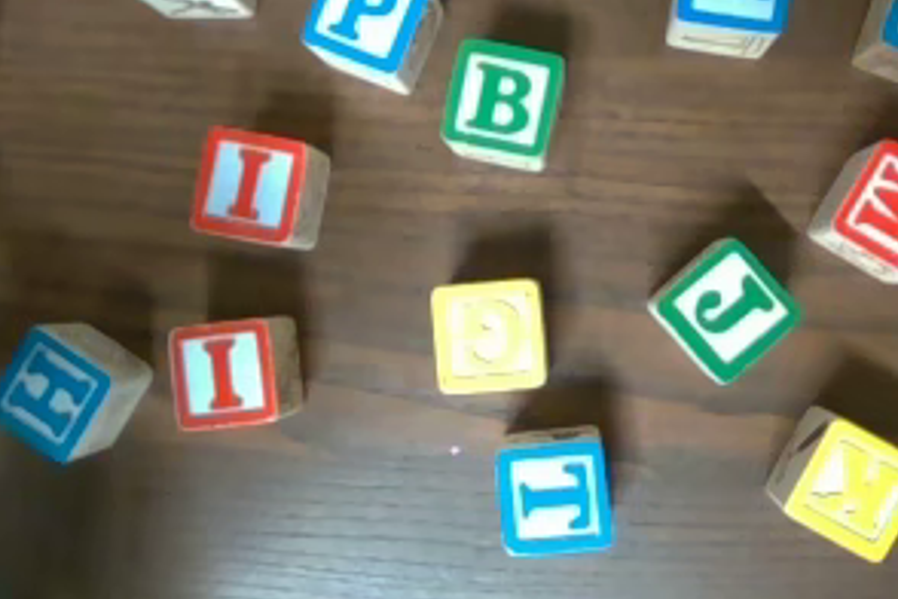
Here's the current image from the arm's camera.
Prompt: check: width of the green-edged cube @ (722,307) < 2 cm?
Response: no

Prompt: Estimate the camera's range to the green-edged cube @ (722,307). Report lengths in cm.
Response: 27.3 cm

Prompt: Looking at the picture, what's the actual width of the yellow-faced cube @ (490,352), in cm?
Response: 3.0 cm

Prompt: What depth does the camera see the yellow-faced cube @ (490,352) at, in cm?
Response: 27.9 cm

